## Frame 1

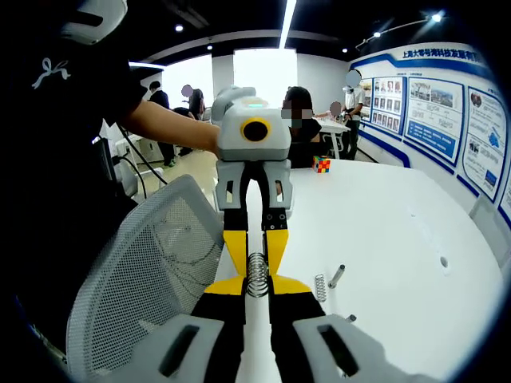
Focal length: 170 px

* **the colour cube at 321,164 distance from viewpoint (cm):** 64.1
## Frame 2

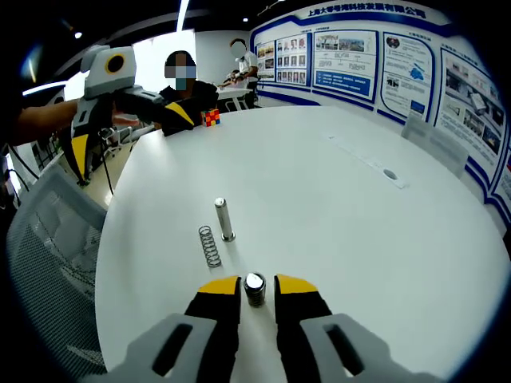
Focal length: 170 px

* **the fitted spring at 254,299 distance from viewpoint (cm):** 11.5
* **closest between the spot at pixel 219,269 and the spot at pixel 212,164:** spot at pixel 219,269
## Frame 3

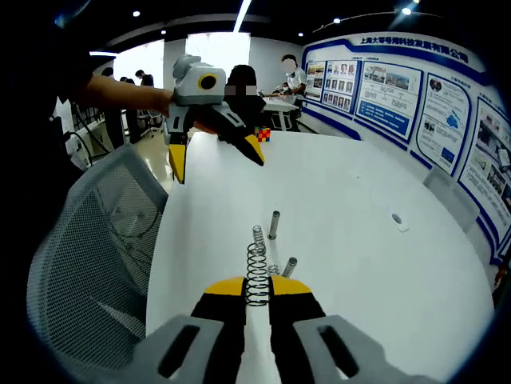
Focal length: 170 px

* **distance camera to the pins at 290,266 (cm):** 20.0
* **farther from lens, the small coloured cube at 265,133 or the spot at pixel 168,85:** spot at pixel 168,85
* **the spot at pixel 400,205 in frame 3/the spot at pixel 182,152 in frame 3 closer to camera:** spot at pixel 182,152 in frame 3
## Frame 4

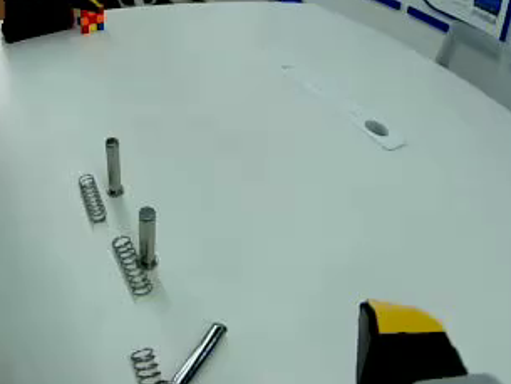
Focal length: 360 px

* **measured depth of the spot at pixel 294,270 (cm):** 29.0
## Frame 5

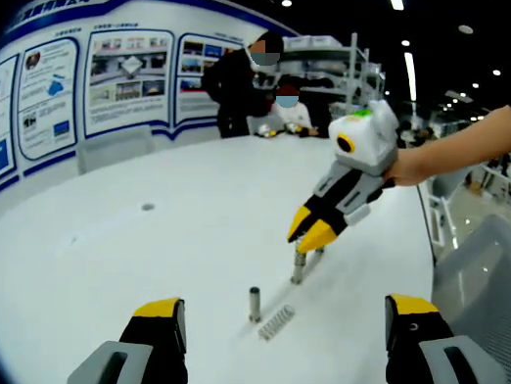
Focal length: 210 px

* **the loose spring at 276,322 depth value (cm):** 21.4
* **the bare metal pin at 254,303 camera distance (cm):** 20.0
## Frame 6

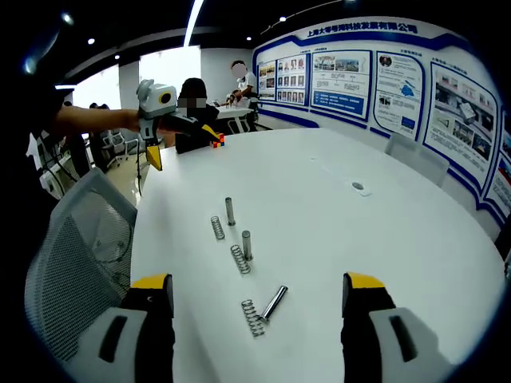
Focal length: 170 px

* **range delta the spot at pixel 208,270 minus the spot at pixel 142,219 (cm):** -9.1
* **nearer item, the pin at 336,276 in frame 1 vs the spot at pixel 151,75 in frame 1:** pin at 336,276 in frame 1
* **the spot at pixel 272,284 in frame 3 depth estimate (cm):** 10.0
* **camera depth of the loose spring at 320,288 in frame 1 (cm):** 25.3
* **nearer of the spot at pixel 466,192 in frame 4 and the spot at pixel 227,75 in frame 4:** spot at pixel 466,192 in frame 4
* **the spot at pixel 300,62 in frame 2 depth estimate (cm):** 227.7
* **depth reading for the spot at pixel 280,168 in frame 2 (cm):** 31.7
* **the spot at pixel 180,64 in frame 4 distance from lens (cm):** 55.2
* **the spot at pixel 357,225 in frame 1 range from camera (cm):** 39.0
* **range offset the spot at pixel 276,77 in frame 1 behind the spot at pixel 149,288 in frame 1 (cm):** 351.0
